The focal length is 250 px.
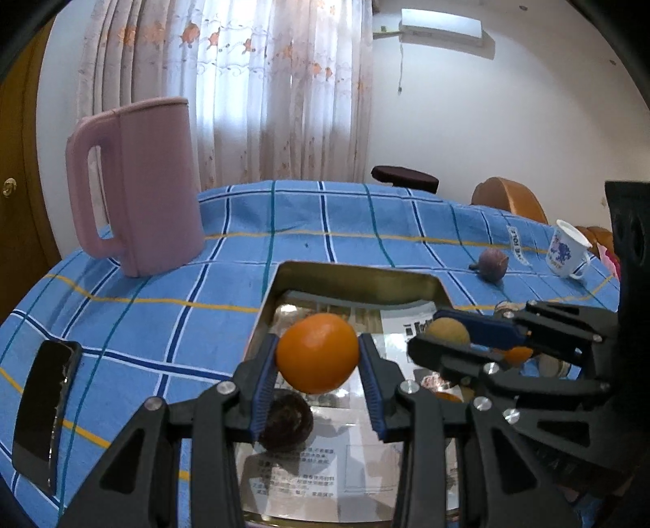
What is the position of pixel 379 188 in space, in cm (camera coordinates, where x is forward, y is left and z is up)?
(40.1, -10.7, 15.5)

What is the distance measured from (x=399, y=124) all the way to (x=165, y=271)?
256.1 cm

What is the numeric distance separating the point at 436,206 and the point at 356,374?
33.7 cm

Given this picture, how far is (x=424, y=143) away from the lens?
2059mm

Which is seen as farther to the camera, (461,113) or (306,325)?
(461,113)

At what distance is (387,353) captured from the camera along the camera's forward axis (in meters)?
0.193

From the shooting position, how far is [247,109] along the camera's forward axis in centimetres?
96.5

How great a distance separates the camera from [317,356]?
3.78 inches

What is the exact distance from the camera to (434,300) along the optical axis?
0.215 meters

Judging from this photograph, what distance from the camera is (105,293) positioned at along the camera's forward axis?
0.222 metres

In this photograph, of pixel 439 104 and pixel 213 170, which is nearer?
pixel 213 170

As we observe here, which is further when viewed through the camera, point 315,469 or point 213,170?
point 213,170

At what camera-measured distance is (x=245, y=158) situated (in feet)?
3.561

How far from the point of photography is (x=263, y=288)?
0.833 ft

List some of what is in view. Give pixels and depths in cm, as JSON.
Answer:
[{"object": "tin", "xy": [358, 280], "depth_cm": 22.5}, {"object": "sofa", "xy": [512, 200], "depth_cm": 104.2}, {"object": "blue checked cloth", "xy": [365, 219], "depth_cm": 37.5}]

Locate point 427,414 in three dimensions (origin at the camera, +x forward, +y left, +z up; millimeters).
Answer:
(62, -33, -41)

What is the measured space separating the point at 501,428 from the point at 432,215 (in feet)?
1.281

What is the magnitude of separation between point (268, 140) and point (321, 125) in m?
0.559
